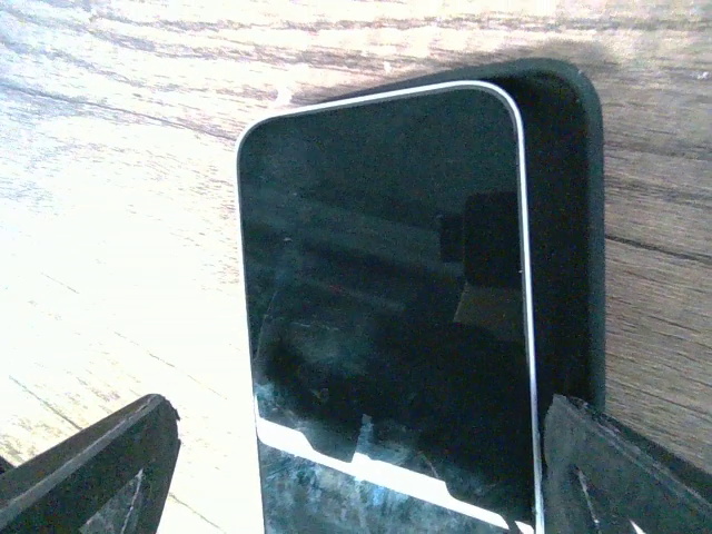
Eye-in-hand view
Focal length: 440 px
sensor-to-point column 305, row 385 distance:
113 mm
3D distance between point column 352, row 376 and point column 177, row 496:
111 mm
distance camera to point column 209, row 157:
143 mm
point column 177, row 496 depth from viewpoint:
168 mm
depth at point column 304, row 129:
107 mm
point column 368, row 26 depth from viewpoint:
116 mm
